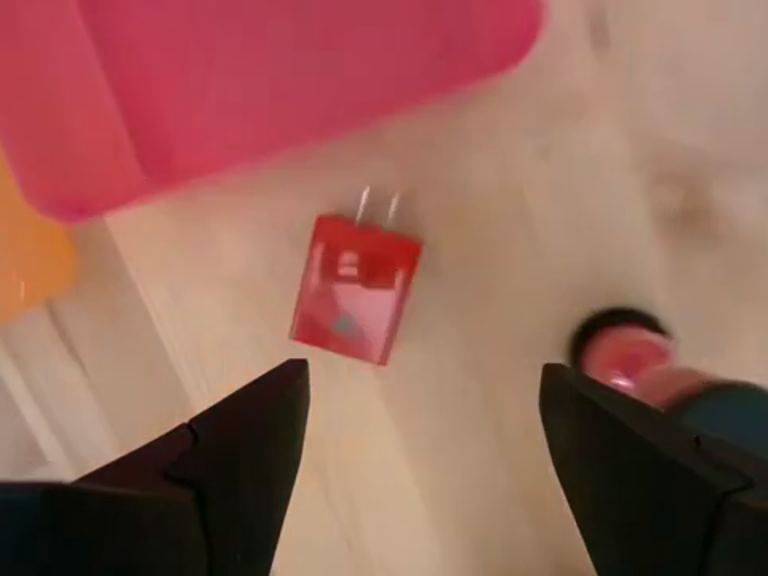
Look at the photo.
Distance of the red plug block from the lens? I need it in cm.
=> around 21.9 cm
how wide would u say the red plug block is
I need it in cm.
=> around 4.5 cm
